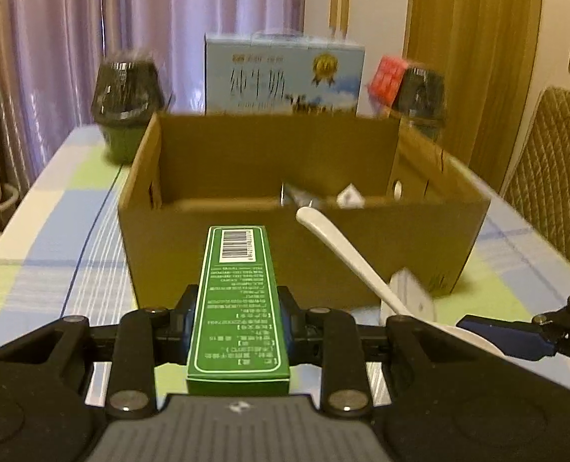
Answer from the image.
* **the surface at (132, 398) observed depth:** 60 millimeters
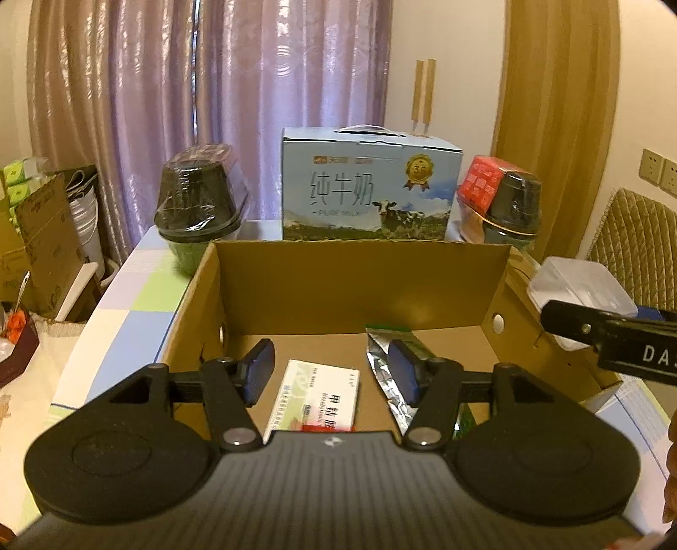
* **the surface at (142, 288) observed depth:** 423 millimeters
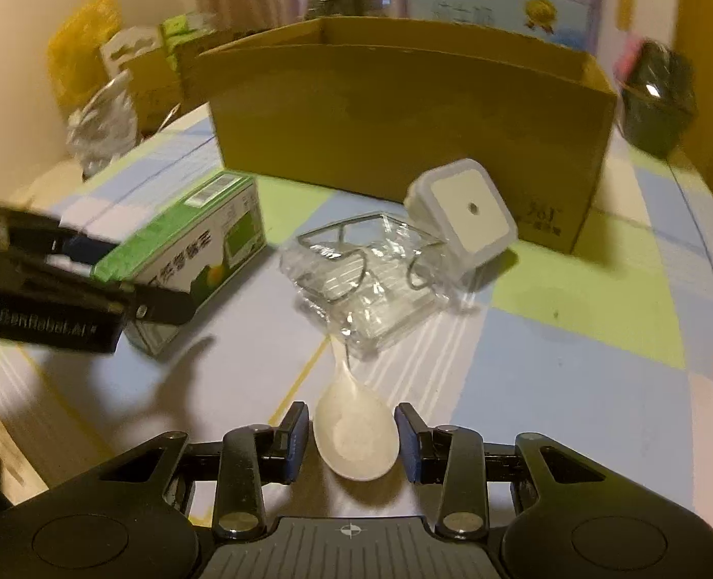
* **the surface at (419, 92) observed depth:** 229 millimeters
